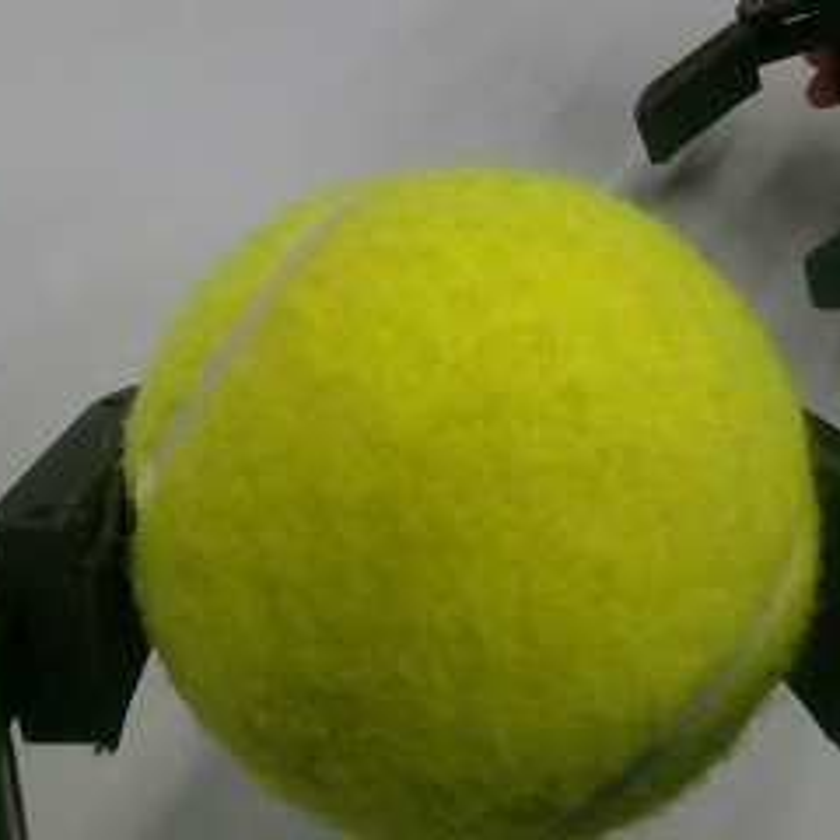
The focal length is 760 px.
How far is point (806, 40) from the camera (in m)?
0.220
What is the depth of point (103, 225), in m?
0.206
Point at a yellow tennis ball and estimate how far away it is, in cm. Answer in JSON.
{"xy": [467, 463], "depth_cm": 5.8}
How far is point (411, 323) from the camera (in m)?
0.061
